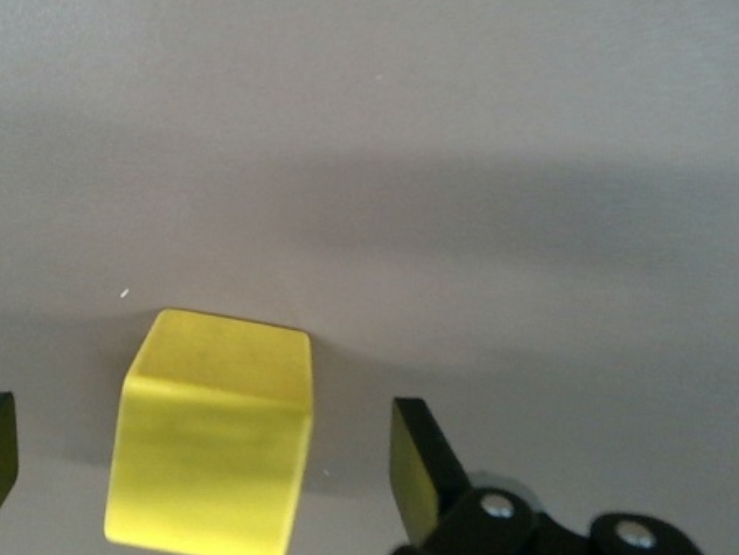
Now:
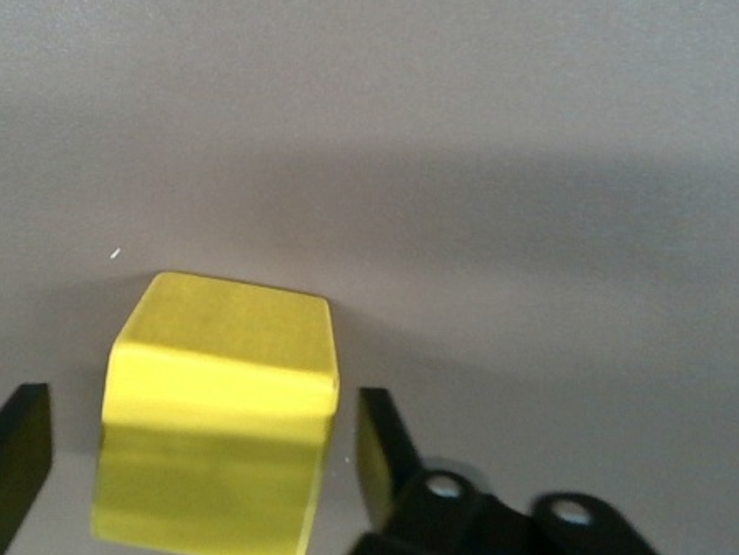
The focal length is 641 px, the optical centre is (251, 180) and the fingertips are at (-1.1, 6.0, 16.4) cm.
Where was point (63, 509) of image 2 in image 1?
[77, 515]
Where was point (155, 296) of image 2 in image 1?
[160, 333]
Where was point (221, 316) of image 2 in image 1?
[216, 351]
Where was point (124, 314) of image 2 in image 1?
[132, 349]
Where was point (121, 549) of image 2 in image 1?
[130, 550]
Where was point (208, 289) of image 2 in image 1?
[205, 326]
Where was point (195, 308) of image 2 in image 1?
[194, 344]
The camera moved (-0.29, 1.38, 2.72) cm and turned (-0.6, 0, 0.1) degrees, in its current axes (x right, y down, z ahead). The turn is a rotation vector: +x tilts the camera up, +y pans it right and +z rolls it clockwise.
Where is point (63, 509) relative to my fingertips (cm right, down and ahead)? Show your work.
Match in image 1: (77, 515)
Lens distortion: small, but there's too little parallax to triangulate reliably
Depth ≈ 19.7 cm
Right of the camera = (x − centre x) × depth / focal length = (63 − 251) × 19.7 / 641 = -5.8 cm
Down from the camera = (y − centre y) × depth / focal length = (509 − 180) × 19.7 / 641 = 10.1 cm
Offset = (right, down, depth) − fingertips = (-5.8, 10.1, 19.7) − (-1.1, 6.0, 16.4) = (-4.7, 4.1, 3.3) cm
Is that point where the fingertips would close? no
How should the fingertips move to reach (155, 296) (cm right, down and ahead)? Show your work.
Match in image 1: (160, 333)
Lens distortion: small
With the camera's turn undone = (160, 333) rotated by (0.6, 0, -0.1) degrees = (160, 326)
Disparity in y = 326 − 296 = 30 px
Pixels from centre = 326 − 180 = 146 px
Depth = (focal length × move down − pixels from centre × move ahead) / disparity = (641 × 1.38 − 146 × 2.72) / 30 = (884.58 − 397.12) / 30 = 487.46 / 30 = 16.2 cm
Right of the camera = (x − centre x) × depth / focal length = (155 − 251) × 16.2 / 641 = -2.4 cm
Down from the camera = (y − centre y) × depth / focal length = (296 − 180) × 16.2 / 641 = 2.9 cm
Offset = (right, down, depth) − fingertips = (-2.4, 2.9, 16.2) − (-1.1, 6.0, 16.4) = (-1.3, -3.1, -0.2) cm
Is that point where the fingertips would close? no
